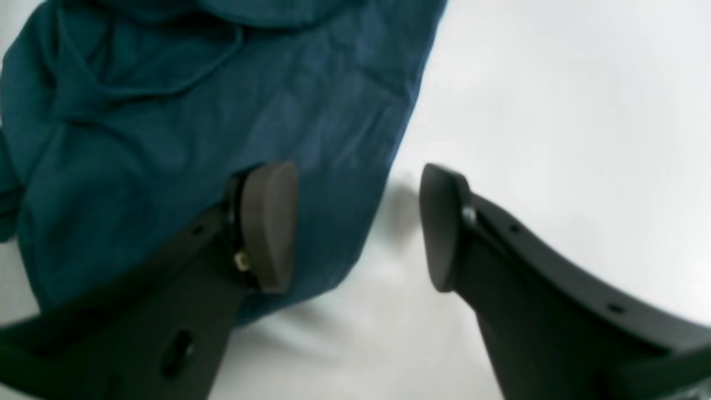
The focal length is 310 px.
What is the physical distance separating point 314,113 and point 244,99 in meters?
0.040

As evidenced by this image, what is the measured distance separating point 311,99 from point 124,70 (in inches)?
4.17

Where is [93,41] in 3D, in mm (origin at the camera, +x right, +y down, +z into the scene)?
(-143, -86, 162)

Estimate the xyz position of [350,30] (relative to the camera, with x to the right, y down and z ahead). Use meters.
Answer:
(-0.003, -0.089, 0.160)

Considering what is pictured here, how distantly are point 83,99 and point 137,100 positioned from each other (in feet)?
0.081

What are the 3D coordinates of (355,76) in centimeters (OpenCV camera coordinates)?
(-0.1, -6.5, 16.0)

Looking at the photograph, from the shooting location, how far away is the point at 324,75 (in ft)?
0.525

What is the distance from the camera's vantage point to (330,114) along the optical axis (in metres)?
0.158

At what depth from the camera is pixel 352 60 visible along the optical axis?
6.29 inches

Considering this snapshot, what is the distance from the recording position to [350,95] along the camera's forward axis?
15.9cm

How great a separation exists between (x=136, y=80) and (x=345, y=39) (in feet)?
0.381

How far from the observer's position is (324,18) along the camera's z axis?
0.161m

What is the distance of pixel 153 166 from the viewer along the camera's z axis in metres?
0.158

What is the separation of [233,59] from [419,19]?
10.3 centimetres

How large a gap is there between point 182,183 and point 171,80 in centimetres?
5.8

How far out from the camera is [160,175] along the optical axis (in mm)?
158

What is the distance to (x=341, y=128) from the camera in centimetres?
15.7

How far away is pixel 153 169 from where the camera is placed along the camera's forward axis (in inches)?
6.21
